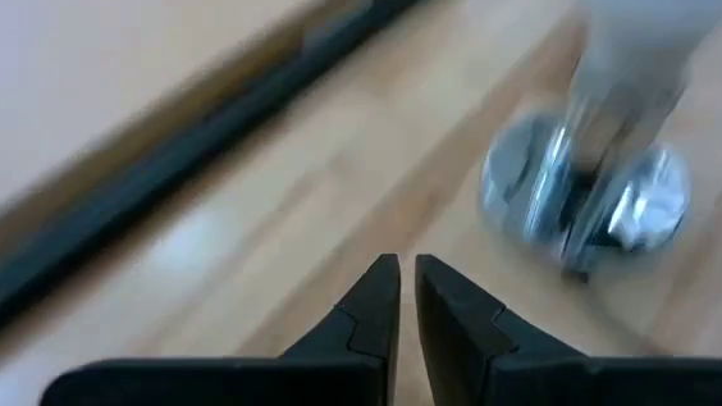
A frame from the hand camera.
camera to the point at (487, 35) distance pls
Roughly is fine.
35 centimetres.
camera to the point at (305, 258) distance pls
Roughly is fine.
24 centimetres.
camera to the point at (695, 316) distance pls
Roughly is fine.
19 centimetres.
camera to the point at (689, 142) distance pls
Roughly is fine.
26 centimetres.
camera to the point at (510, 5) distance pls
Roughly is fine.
38 centimetres.
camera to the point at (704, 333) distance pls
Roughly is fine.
19 centimetres.
